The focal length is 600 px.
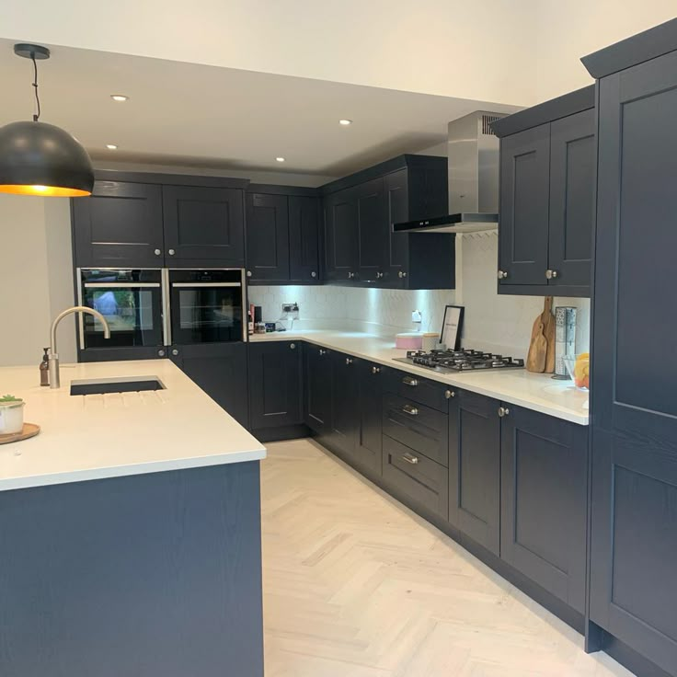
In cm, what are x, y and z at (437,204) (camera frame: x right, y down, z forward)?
(66, -90, 405)

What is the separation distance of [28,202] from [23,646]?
3.93 metres

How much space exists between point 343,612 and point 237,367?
2.68m

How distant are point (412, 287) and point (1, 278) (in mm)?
3210

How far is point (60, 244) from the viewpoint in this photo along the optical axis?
4.87m

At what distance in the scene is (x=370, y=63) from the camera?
2953 mm

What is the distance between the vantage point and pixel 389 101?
3217 mm

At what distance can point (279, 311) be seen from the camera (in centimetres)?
570

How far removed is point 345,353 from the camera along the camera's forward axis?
4.39m

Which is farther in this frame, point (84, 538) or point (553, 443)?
point (553, 443)

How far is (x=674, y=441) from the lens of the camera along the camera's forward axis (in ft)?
6.21

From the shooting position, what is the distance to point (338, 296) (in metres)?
5.93

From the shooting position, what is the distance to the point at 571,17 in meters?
3.12

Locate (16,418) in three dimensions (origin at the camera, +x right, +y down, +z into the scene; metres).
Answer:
(-1.04, 0.26, 1.96)

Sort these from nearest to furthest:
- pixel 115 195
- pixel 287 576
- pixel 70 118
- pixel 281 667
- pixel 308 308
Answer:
pixel 281 667 → pixel 287 576 → pixel 70 118 → pixel 115 195 → pixel 308 308

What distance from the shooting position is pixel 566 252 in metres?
2.67

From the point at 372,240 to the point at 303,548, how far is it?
2.31 metres

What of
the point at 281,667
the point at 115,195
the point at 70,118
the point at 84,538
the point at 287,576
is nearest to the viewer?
the point at 84,538

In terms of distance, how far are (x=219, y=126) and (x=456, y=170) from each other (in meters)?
1.50

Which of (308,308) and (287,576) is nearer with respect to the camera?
(287,576)

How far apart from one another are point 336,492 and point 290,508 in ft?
1.29

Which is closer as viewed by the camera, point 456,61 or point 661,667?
point 661,667

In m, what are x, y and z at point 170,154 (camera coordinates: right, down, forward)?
(-1.29, -1.42, 4.64)
